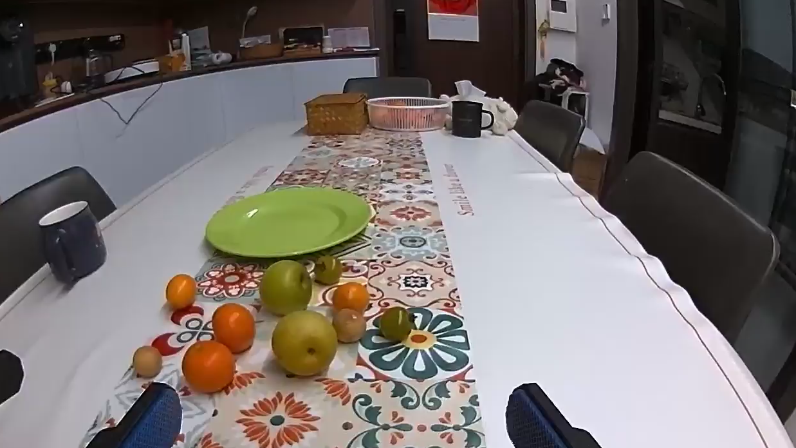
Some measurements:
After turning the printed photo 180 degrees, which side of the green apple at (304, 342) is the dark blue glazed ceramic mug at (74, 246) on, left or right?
Right.
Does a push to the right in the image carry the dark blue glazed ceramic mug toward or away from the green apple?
Toward.
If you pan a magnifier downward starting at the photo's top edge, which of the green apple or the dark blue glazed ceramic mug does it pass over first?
The dark blue glazed ceramic mug.
